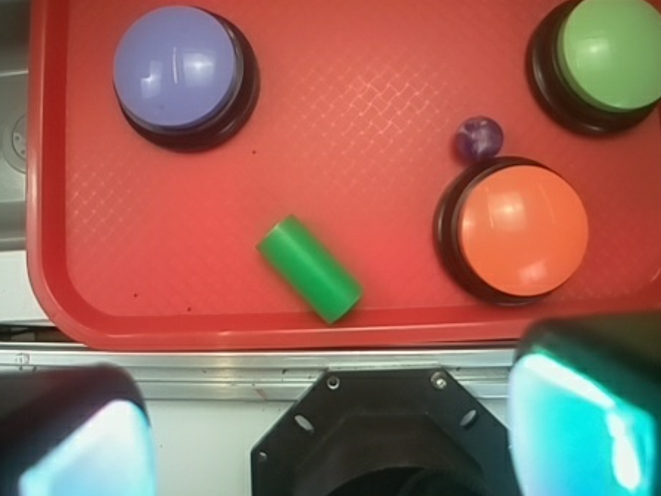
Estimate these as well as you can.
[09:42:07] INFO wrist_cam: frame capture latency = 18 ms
> What distance separates the small dark purple ball at column 480, row 135 from the camera? Answer in millimetres. A rough figure will do.
270
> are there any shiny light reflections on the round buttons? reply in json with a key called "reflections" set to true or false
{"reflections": true}
> What is the depth value of the red tray at column 68, row 301? Answer in millimetres. A rough figure will do.
290
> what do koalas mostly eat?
koalas mostly eat eucalyptus leaves.
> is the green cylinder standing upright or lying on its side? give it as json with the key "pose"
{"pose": "lying on its side"}
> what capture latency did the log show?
18 ms
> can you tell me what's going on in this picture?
a red tray holds three round buttons with black bases, one bluish purple, one green and one orange, plus a green cylinder and a small purple ball. below the tray there's a metal rail and a black mount with screw holes. two dark shapes with glowing bluish fronts, probably the gripper's fingers, poke in at the bottom corners.
